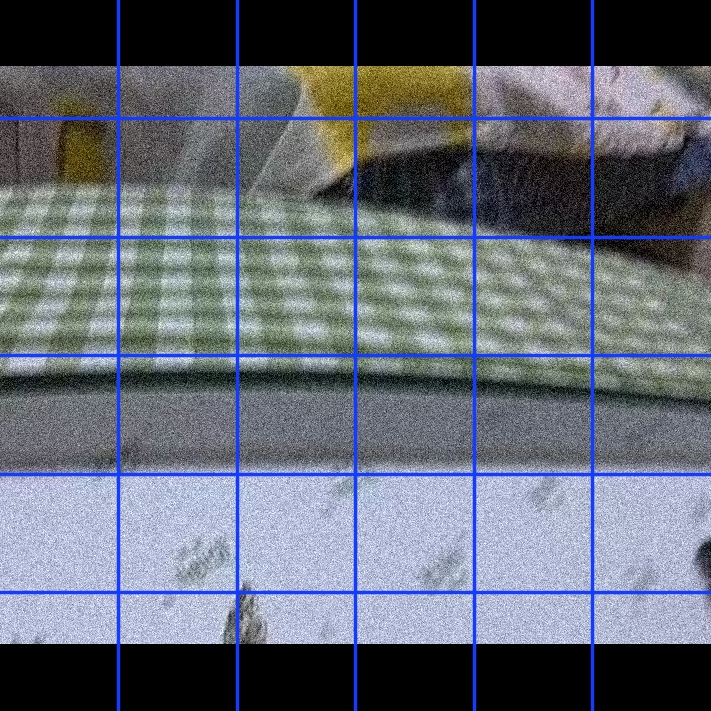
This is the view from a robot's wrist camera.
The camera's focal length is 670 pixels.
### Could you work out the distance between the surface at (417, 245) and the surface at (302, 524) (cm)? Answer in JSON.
{"answer_cm": 25.2}

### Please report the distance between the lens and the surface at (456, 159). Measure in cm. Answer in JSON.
{"answer_cm": 59.9}

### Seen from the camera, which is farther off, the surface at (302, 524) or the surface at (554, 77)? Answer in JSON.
{"answer": "surface at (554, 77)"}

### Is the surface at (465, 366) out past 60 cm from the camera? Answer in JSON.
{"answer": false}

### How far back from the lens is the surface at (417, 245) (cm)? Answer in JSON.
{"answer_cm": 41.3}

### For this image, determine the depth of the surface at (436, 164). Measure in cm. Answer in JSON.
{"answer_cm": 58.6}

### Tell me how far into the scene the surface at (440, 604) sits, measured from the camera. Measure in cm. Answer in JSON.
{"answer_cm": 18.5}

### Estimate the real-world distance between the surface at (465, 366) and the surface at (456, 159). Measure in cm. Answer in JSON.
{"answer_cm": 36.2}

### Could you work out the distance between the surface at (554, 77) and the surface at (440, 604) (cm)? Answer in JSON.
{"answer_cm": 88.4}

